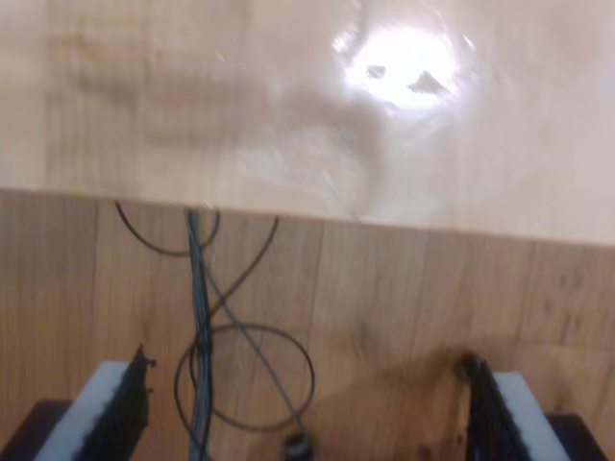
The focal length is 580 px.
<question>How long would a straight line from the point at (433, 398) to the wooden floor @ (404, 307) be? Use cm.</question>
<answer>20.1 cm</answer>
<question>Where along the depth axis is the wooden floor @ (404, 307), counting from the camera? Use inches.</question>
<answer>43.6 in</answer>
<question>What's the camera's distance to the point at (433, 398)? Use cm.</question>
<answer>115.7 cm</answer>
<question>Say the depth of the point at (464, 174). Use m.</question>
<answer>0.277 m</answer>
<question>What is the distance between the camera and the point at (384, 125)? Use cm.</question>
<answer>26.8 cm</answer>
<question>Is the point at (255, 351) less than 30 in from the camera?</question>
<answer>no</answer>
